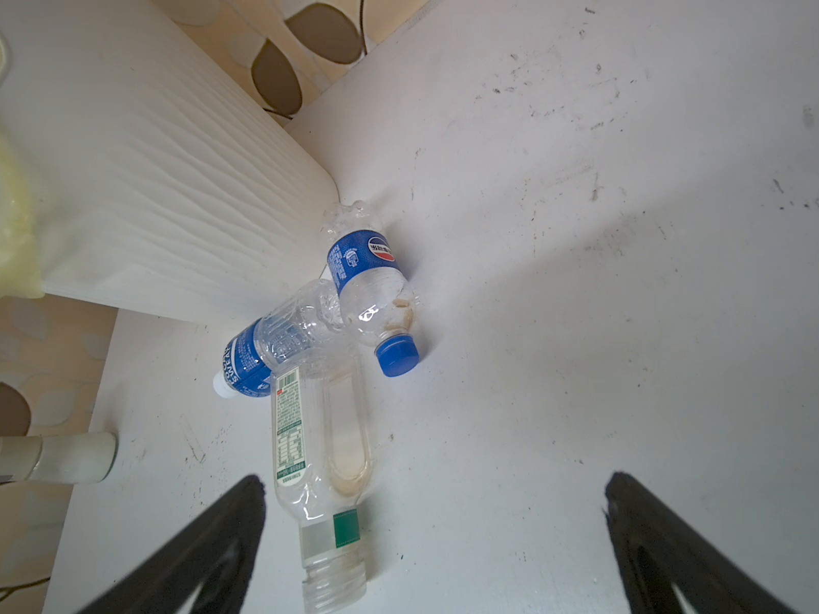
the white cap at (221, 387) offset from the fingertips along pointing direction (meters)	0.212
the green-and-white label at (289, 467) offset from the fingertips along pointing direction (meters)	0.108
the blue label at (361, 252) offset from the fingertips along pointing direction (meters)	0.208
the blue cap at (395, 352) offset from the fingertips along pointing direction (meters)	0.152
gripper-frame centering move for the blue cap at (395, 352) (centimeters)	2.9 to the left, 6.0 down
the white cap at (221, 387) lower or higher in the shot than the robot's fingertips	higher
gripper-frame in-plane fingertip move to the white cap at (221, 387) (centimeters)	21.7 to the left, 14.1 down
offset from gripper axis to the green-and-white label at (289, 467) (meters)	0.105 to the left, 0.123 down
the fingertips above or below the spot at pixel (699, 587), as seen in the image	above
